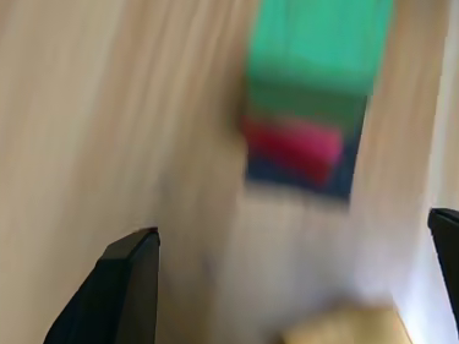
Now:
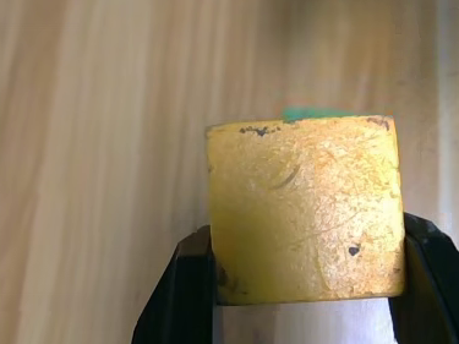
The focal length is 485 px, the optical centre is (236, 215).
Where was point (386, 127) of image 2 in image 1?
moved
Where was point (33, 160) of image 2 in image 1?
out of view
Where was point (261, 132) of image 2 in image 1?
moved
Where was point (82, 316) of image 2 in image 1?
[22, 212]
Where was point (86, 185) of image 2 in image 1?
[53, 72]
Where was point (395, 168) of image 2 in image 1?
moved
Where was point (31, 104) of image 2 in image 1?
out of view
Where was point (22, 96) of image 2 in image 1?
out of view
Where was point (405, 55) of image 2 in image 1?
out of view
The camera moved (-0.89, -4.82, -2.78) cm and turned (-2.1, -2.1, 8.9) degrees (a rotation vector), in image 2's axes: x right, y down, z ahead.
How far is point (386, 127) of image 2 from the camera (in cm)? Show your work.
Same point in image 1: it moved, so can't triangulate
Depth ≈ 10.8 cm
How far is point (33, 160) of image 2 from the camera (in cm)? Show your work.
Same point in image 1: out of view, so can't triangulate
Depth ≈ 26.8 cm
